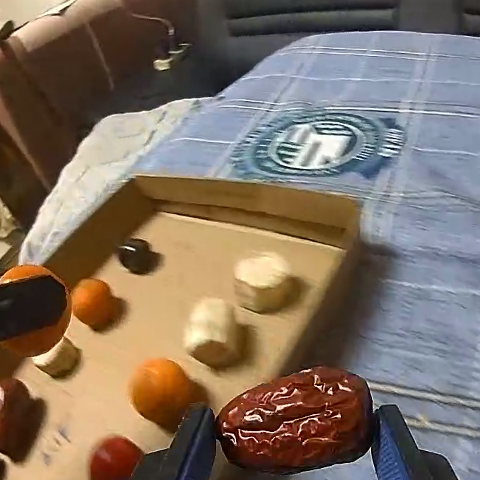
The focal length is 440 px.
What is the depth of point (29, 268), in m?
0.148
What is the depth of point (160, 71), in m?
1.355
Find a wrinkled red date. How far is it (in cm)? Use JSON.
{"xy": [309, 419], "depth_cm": 11.0}
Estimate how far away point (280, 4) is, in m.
1.148
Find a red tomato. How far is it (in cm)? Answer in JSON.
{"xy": [116, 454], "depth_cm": 17.9}
